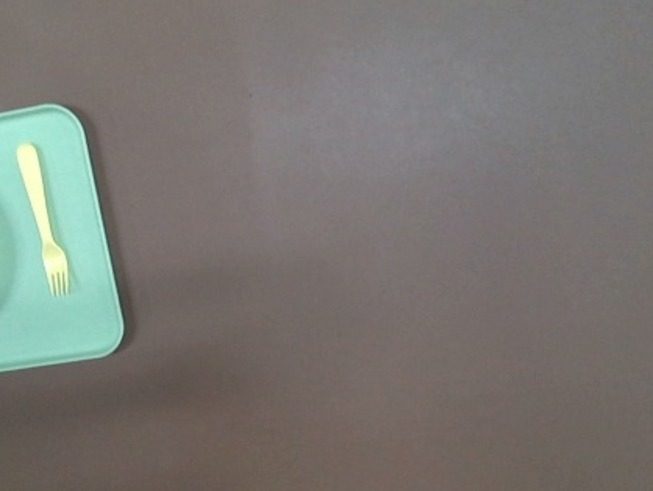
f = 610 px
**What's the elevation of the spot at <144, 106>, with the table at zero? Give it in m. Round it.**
0.00

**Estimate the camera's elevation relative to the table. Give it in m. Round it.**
0.62

